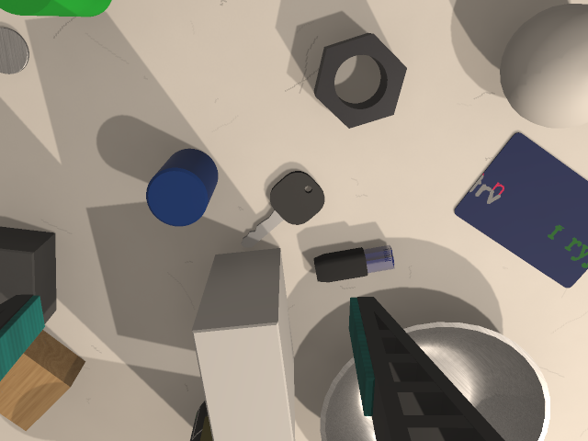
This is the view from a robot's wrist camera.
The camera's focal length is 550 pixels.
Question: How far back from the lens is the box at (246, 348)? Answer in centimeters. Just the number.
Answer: 23.5

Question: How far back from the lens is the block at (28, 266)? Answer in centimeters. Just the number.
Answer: 28.0

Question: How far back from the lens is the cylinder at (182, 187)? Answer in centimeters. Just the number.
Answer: 25.2

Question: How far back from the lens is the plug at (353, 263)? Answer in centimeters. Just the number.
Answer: 30.0

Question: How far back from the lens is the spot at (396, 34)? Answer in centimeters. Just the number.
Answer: 27.1

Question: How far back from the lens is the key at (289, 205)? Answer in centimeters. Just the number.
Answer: 29.7

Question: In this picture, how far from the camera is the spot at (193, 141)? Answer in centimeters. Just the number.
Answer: 28.8

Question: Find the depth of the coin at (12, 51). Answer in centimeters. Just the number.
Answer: 27.0

